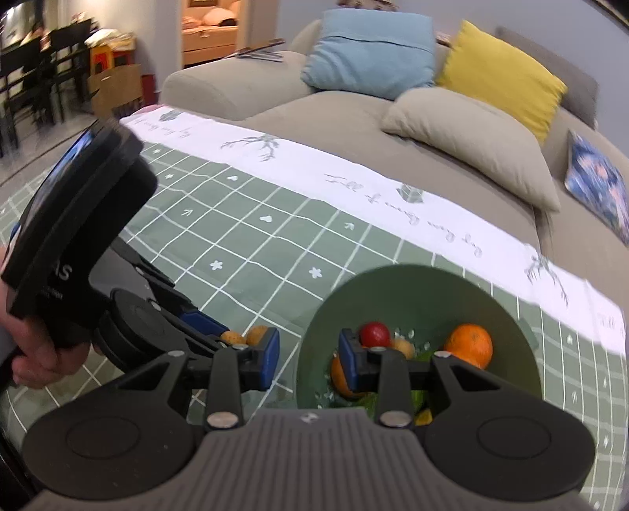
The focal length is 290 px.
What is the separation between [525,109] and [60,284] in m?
1.116

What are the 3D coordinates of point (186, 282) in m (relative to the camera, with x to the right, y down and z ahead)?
(-0.128, 0.018, 0.284)

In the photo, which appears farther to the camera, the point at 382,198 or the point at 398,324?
the point at 382,198

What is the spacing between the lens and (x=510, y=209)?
49.8 cm

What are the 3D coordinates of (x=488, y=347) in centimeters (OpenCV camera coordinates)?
(14.5, 6.8, 20.3)

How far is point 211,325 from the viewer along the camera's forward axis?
0.219 m

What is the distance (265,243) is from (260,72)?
2.196ft

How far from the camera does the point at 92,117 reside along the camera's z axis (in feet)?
5.260

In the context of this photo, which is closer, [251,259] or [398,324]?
[398,324]

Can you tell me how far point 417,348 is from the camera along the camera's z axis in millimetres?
267

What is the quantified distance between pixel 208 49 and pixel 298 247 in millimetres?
3502

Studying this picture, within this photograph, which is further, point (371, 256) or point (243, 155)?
point (243, 155)

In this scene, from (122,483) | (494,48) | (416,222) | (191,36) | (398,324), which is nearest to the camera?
(122,483)

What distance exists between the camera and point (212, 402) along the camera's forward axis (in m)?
0.063

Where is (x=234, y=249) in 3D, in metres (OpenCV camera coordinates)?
(-0.086, -0.017, 0.324)

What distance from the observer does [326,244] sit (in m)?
0.350

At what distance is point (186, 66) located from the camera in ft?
8.045

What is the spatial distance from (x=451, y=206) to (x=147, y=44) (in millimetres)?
2294

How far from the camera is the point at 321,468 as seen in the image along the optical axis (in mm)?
43

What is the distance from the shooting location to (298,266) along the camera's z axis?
1.053 ft

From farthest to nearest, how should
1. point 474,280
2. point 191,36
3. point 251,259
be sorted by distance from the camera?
1. point 191,36
2. point 474,280
3. point 251,259

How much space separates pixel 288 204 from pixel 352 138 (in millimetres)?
277

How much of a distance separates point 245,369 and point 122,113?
2.008 m
